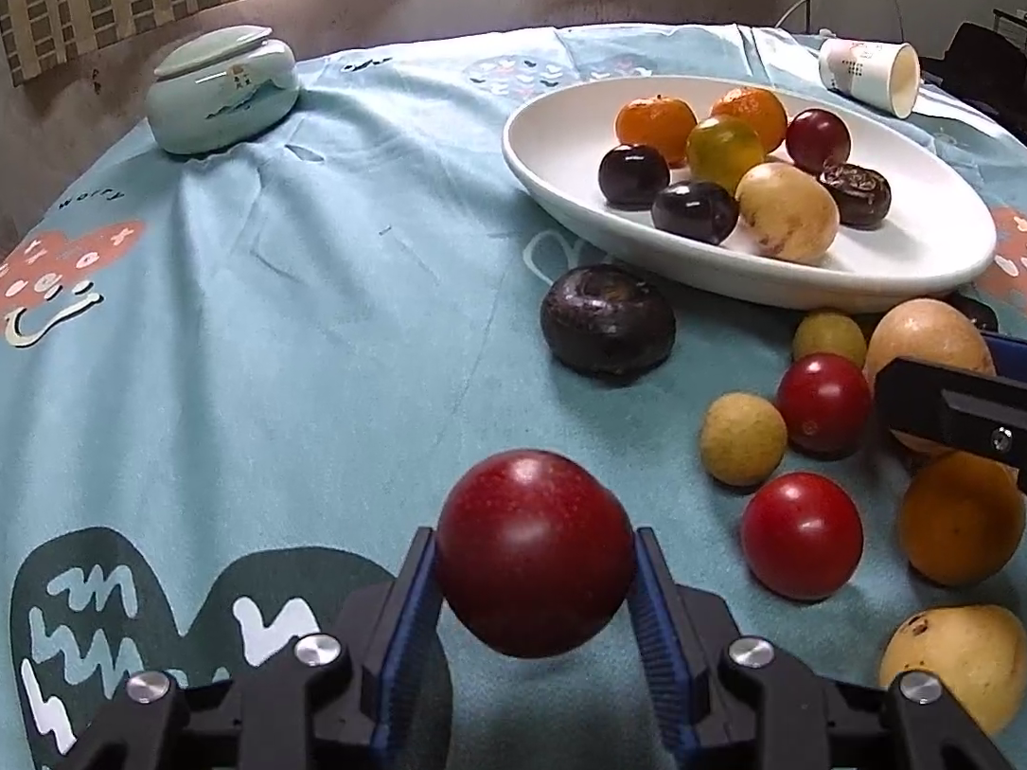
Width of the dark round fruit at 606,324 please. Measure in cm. 4.6 cm
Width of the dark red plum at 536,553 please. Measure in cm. 3.8 cm
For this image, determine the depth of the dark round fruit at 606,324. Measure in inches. 7.1 in
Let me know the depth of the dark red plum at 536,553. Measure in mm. 96 mm
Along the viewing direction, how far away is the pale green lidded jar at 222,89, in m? 0.358 m
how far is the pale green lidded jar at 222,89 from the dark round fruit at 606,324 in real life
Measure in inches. 14.9 in
